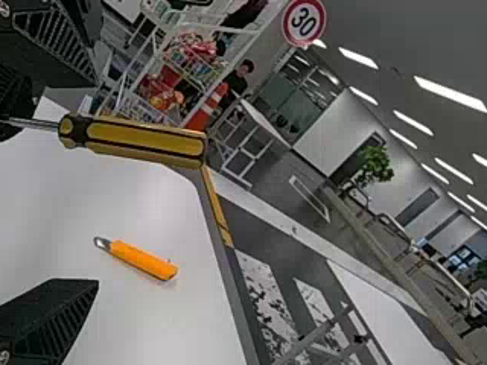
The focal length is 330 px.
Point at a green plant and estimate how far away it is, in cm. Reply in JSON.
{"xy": [376, 171], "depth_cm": 742.5}
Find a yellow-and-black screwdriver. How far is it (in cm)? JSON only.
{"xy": [172, 146], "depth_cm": 17.1}
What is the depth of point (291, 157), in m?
7.632
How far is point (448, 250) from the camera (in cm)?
763.0
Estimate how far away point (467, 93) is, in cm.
423.5
